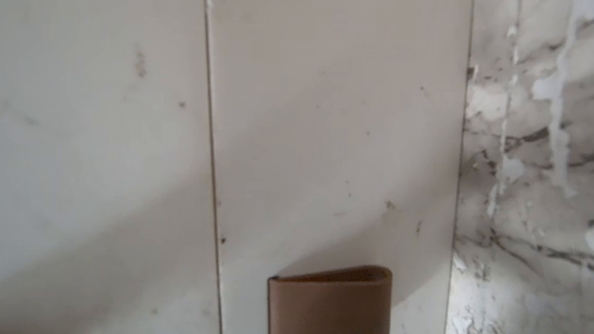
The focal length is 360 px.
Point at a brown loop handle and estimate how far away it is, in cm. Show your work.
Pixel: (331, 308)
Opposite edges: (267, 308), (390, 306)
Span in pixels = √((390 − 267)² + (308 − 306)²) = 123 px
Real span ≈ 3.6 cm
Distance = focal length × real span / span in pixels = 360 × 3.6 / 123 = 10.5 cm
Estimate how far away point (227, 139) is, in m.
0.091
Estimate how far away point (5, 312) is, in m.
0.080
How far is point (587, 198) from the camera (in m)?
0.079
